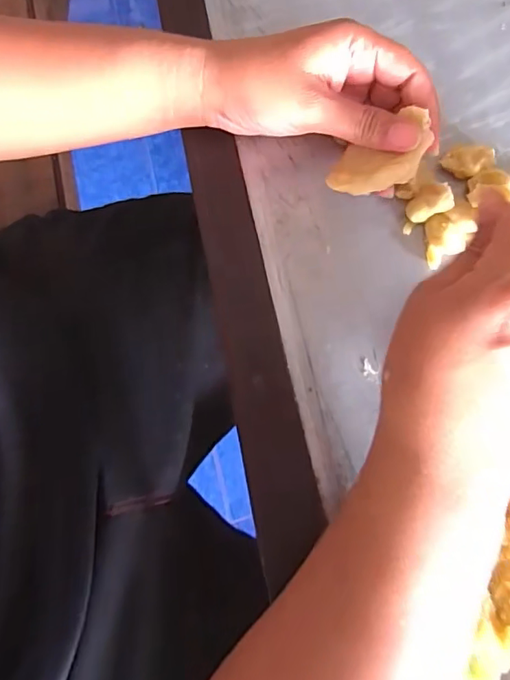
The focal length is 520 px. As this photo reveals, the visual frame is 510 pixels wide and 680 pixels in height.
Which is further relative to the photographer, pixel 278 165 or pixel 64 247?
pixel 64 247

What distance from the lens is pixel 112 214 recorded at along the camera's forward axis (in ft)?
1.578

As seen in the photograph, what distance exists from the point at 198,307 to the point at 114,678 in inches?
9.41

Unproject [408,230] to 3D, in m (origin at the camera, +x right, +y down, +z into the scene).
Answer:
(0.098, -0.073, 0.318)

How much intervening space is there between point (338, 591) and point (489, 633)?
3.64 inches

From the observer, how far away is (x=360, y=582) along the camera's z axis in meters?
0.245

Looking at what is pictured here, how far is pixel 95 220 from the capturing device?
47.7cm

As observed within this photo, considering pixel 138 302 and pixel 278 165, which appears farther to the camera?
pixel 138 302

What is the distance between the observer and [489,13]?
0.312 meters

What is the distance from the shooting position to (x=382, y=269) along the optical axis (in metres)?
0.316

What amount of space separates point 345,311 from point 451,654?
156mm

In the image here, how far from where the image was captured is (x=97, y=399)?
0.421m

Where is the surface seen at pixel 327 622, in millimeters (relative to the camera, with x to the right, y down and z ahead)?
(31, 101, 252)

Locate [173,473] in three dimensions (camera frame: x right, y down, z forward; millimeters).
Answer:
(-59, 86, 458)

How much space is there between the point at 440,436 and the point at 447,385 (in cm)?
2.1

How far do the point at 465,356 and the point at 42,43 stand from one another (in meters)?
0.291

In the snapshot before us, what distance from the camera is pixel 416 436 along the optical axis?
0.236 metres

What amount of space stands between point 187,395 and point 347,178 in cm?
23.5

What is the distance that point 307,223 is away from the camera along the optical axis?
0.326m

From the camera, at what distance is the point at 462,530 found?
243 millimetres
